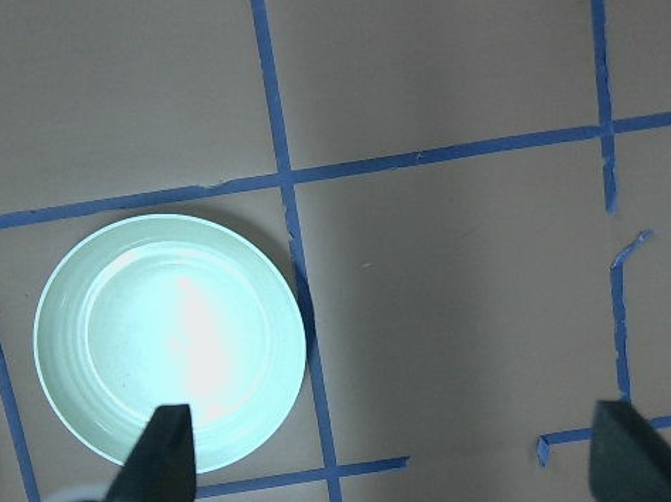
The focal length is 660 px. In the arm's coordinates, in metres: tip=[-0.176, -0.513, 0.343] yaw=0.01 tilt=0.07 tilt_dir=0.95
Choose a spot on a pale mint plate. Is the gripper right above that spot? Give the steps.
Pale mint plate: at (163, 311)
Where the gripper would land: (350, 243)
Offset right in the picture ≈ -0.140 m
Offset up in the picture ≈ -0.048 m
Picture right, in the arm's axes = (cos(yaw), sin(yaw)) = (cos(0.01), sin(0.01)) = (1.000, 0.010)
Picture up, in the arm's axes = (-sin(yaw), cos(yaw)) = (-0.010, 1.000)
Move = offset right * picture right + offset up * picture up = -0.140 * (1.000, 0.010) + (-0.048) * (-0.010, 1.000) = (-0.140, -0.049) m
Target = tip + move = (-0.176, -0.513) + (-0.140, -0.049) = (-0.316, -0.562) m
Distance to move = sqrt((-0.140)^2 + (-0.049)^2) = 0.148 m
Lined up (within 0.02 m)? 0.148 >= 0.02, so no
